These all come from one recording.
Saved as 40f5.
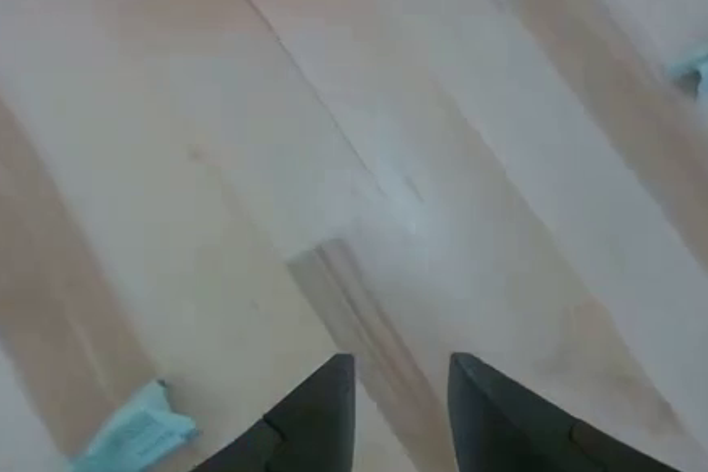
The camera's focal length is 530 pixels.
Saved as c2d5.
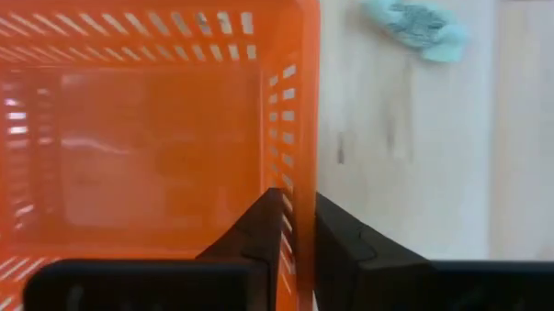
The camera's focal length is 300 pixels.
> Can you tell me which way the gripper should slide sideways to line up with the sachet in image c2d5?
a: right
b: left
a
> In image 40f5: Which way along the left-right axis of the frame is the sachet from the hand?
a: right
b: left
b
